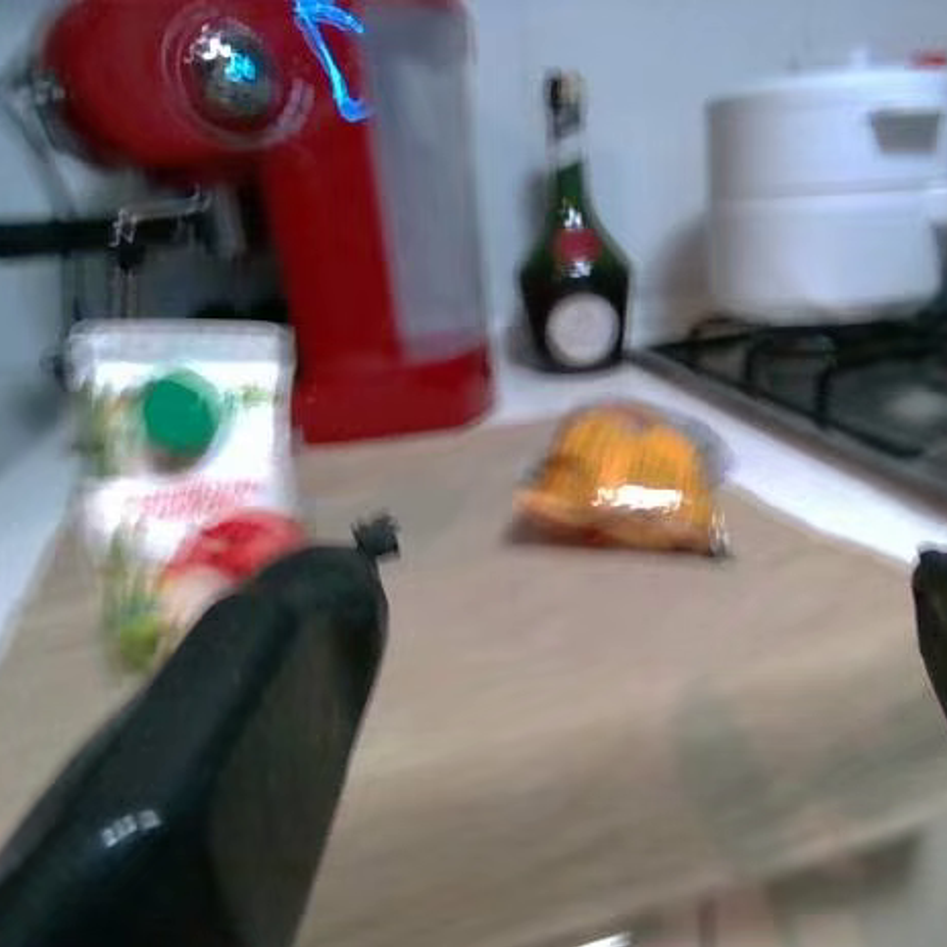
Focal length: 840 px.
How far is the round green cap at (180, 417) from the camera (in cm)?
29.3
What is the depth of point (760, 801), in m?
0.277
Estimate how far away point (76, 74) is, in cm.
46.2
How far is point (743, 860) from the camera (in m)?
0.285
